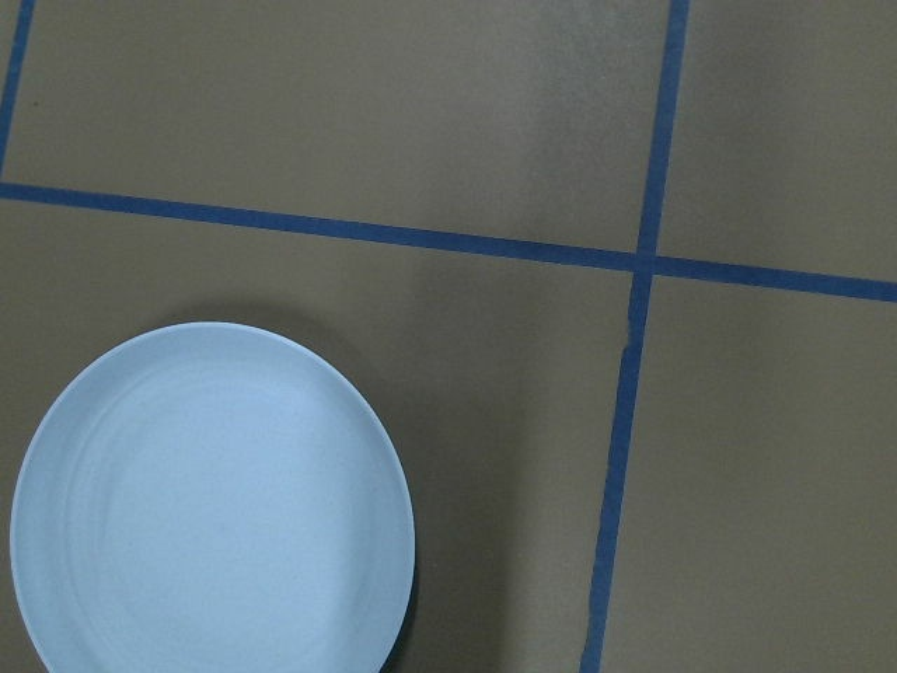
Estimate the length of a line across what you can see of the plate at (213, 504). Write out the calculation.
Physical size: about 22.5 cm
Edges: (14, 497), (408, 497)
Size in pixels = 408 - 14 = 394 px
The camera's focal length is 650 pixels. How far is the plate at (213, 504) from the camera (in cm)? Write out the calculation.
Depth = focal length * physical size / size in pixels = 650 * 22.5 / 394 = 37.1 cm
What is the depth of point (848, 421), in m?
0.33
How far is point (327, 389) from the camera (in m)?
0.35
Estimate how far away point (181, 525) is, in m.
0.37
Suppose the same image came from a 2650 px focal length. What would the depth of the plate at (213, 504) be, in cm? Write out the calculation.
Depth = focal length * physical size / size in pixels = 2650 * 22.5 / 394 = 151.3 cm
